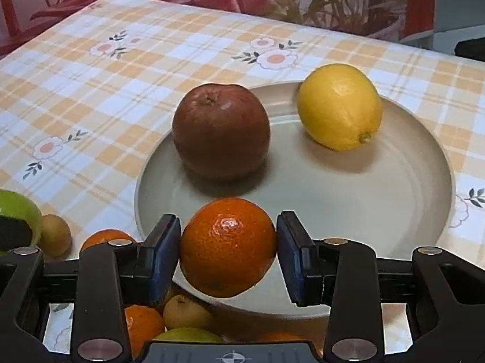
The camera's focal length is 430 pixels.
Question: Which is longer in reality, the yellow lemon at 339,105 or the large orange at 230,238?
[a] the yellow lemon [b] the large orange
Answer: [a] the yellow lemon

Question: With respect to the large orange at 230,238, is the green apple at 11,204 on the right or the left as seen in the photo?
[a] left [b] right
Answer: [a] left

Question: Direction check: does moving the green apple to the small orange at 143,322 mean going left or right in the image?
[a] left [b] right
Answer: [b] right

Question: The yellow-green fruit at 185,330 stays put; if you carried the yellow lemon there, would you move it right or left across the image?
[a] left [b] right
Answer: [a] left

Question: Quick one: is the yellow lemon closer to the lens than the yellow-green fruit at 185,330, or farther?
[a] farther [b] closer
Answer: [a] farther

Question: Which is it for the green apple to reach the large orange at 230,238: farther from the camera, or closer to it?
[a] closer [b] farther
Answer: [a] closer

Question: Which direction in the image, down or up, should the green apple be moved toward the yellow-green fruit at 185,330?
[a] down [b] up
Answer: [a] down

